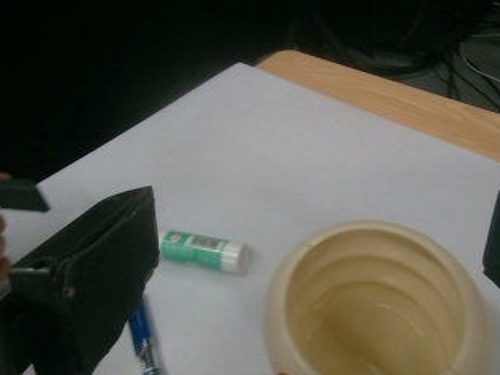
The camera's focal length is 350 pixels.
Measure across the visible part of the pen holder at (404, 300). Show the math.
True size ~ 9.5 cm
Edge pixels: (268, 298), (479, 298)
Size in pixels = 479 - 268 = 211 px
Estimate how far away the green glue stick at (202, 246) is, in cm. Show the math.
True size ~ 2.3 cm
Edge pixels: (199, 264), (205, 236)
Size in pixels = sqrt((205 - 199)**2 + (264 - 236)**2) = 29 px
Distance from the camera = focal length * true size / size in pixels = 350 * 2.3 / 29 = 27.8 cm
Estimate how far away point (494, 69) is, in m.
1.474
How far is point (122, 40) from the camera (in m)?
0.892
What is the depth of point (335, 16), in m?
1.392
